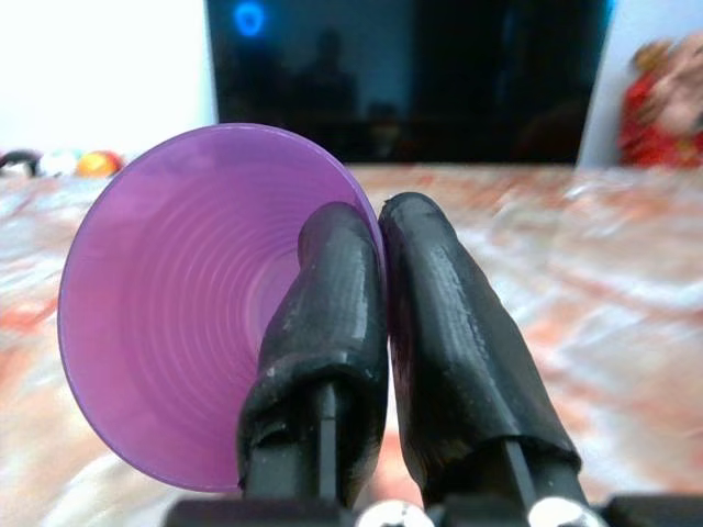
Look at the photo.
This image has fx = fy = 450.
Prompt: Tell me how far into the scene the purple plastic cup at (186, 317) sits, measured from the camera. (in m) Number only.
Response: 0.132

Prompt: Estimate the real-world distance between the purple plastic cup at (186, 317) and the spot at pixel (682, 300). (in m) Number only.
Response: 0.400

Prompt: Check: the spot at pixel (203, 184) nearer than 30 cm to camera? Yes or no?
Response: yes

